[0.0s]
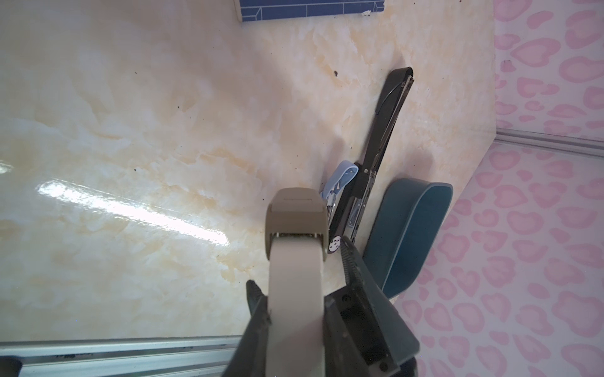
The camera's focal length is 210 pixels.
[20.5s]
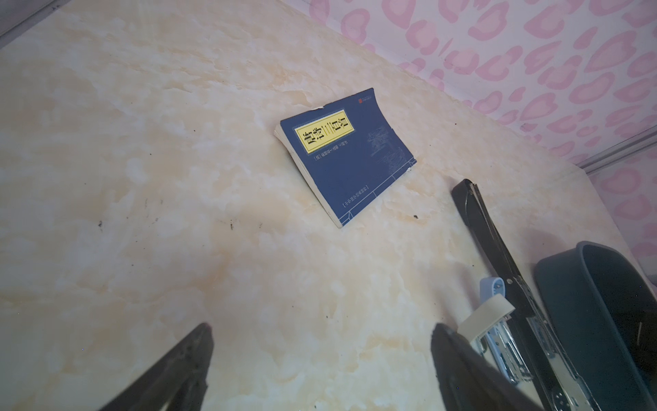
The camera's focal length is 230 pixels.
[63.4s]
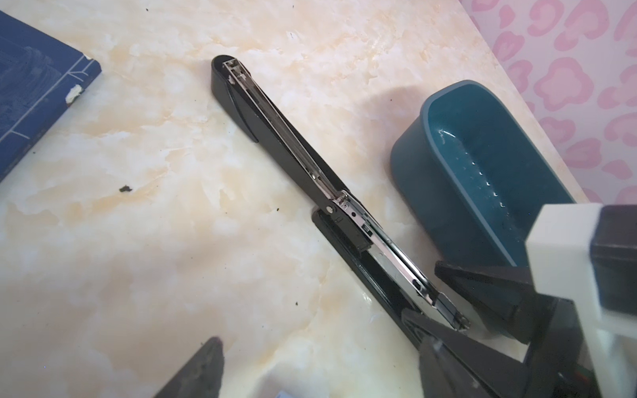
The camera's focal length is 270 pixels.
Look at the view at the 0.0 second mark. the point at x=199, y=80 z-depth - 18.3cm
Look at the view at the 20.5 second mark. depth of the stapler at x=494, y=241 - 31.8cm
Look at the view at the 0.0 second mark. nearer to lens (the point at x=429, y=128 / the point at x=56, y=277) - The point at x=56, y=277
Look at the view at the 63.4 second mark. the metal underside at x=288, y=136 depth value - 21.1cm
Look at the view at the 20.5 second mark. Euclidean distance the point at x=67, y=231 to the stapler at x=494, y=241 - 45.4cm
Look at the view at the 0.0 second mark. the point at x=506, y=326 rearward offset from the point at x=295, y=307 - 48.2cm
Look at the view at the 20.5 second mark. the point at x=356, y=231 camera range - 26.7cm
